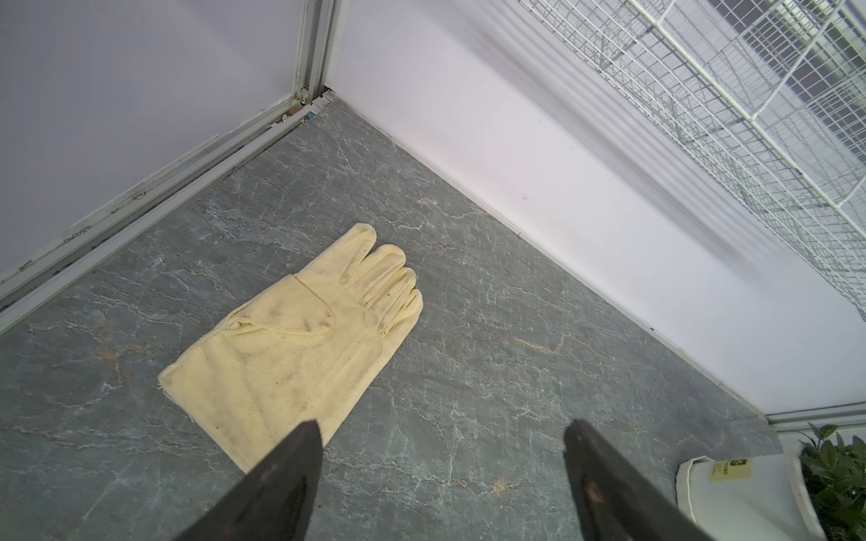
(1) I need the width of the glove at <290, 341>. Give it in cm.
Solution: About 13.5 cm
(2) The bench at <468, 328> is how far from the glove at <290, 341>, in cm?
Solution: About 21.4 cm
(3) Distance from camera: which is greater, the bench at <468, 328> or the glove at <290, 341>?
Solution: The bench
